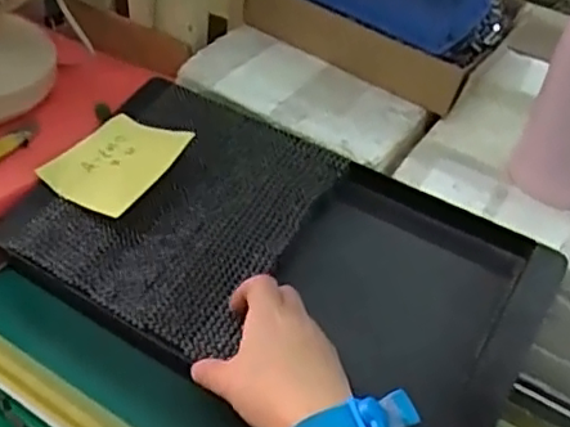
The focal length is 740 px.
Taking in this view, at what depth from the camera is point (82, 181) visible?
579 mm

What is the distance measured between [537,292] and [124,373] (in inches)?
11.57

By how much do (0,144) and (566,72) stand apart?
45.1 centimetres

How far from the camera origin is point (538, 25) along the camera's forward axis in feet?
2.543

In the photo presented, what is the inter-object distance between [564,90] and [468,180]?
0.104m

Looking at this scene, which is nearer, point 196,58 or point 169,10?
point 196,58

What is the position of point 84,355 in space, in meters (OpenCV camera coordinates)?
(-0.141, 0.099, 0.514)

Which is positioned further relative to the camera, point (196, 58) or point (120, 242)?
point (196, 58)

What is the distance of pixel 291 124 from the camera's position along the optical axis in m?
0.642

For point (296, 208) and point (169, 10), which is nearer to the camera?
point (296, 208)

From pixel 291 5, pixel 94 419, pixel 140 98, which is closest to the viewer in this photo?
pixel 94 419

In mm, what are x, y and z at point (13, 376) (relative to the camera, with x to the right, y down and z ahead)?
(-182, 109, 490)

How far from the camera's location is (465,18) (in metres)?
0.692

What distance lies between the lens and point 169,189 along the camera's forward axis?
1.839 feet

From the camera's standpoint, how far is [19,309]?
20.54 inches

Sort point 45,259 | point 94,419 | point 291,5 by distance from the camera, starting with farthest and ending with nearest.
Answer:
point 291,5 → point 45,259 → point 94,419

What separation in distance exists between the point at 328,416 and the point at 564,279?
266 mm

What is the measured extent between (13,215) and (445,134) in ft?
1.253

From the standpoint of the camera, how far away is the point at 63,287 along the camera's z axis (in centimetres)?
52.5

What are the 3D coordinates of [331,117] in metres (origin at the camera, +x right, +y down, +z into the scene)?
(0.040, -0.085, 0.657)

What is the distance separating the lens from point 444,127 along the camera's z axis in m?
0.688

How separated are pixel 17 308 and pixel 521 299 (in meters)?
0.356

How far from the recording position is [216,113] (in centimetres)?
63.3
